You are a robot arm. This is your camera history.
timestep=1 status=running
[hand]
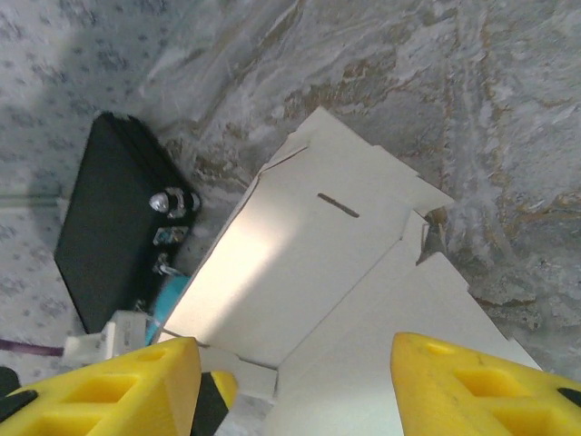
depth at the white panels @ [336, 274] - 30.1 centimetres
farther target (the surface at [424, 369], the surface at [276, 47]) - the surface at [276, 47]
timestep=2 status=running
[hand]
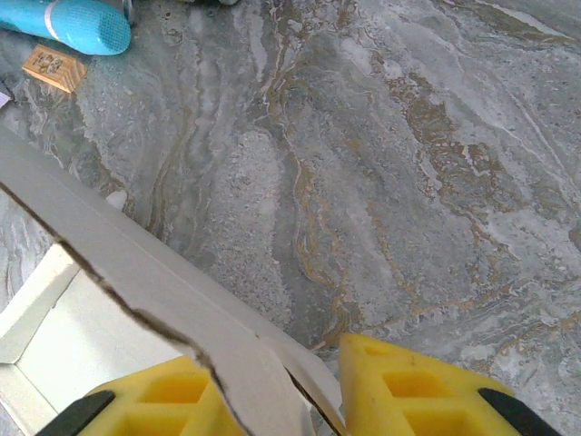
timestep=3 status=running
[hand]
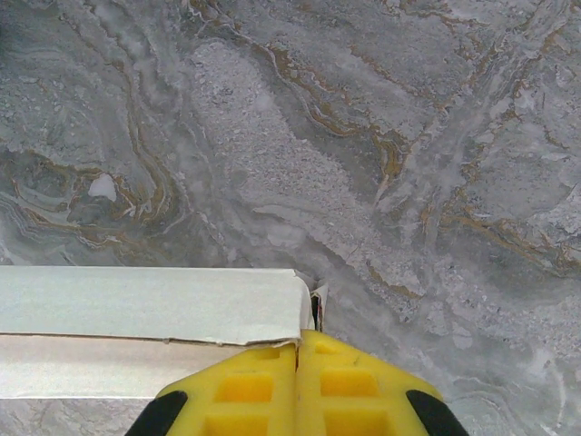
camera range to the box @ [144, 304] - 10.0 centimetres
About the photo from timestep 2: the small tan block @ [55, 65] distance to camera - 33.1 centimetres
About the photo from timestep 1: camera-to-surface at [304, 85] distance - 34.5 centimetres
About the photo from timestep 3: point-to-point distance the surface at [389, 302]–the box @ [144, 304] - 16.2 centimetres
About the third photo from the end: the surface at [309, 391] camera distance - 33.1 centimetres
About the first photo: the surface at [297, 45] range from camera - 34.8 centimetres
